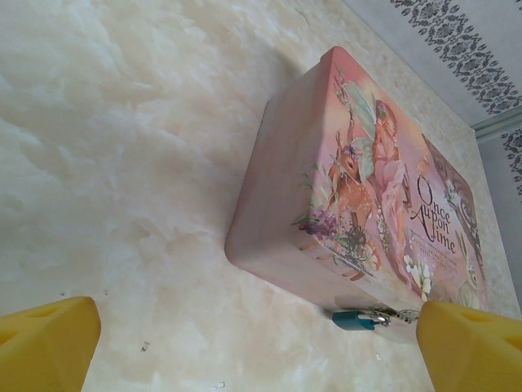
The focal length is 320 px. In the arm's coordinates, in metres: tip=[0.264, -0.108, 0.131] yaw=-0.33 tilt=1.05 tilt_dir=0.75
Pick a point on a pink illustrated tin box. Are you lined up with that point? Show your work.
Pink illustrated tin box: pixel (359, 188)
Where the gripper would land if lowered vertically: (120, 325)
Error right in the picture ~ 0.110 m
Error up in the picture ~ 0.086 m
Picture right, in the arm's axes = (cos(yaw), sin(yaw)) = (cos(-0.33), sin(-0.33)) = (0.946, -0.324)
Picture up, in the arm's axes = (-sin(yaw), cos(yaw)) = (0.324, 0.946)
Move = error right * picture right + error up * picture up = 0.110 * (0.946, -0.324) + 0.086 * (0.324, 0.946) = (0.132, 0.046) m
New position = tip + move = (0.264, -0.108) + (0.132, 0.046) = (0.396, -0.062) m
Length of the move = sqrt(0.132**2 + 0.046**2) = 0.140 m
Lined up (within 0.02 m)? 0.140 >= 0.02, so no
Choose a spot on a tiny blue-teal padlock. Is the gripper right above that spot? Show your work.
Tiny blue-teal padlock: pixel (356, 320)
Where the gripper would land if lowered vertically: (120, 325)
Error right in the picture ~ 0.166 m
Error up in the picture ~ 0.008 m
Picture right, in the arm's axes = (cos(yaw), sin(yaw)) = (cos(-0.33), sin(-0.33)) = (0.946, -0.324)
Picture up, in the arm's axes = (-sin(yaw), cos(yaw)) = (0.324, 0.946)
Move = error right * picture right + error up * picture up = 0.166 * (0.946, -0.324) + 0.008 * (0.324, 0.946) = (0.160, -0.046) m
New position = tip + move = (0.264, -0.108) + (0.160, -0.046) = (0.424, -0.154) m
Length of the move = sqrt(0.160**2 + (-0.046)**2) = 0.166 m
Lined up (within 0.02 m)? 0.166 >= 0.02, so no
